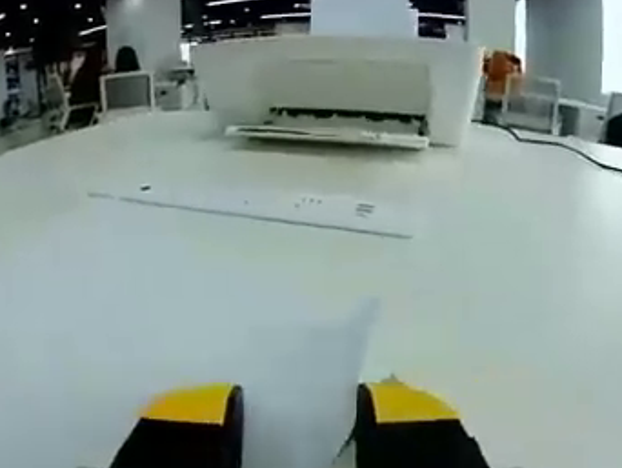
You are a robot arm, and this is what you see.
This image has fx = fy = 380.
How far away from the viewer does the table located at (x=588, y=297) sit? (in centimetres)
17.1 centimetres
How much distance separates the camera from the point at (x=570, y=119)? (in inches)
93.1 inches
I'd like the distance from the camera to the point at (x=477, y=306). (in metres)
0.172 metres
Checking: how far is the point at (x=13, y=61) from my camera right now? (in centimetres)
406.7 centimetres
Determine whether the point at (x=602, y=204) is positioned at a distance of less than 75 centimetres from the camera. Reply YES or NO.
YES
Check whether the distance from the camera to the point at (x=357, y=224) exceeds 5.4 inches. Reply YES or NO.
YES
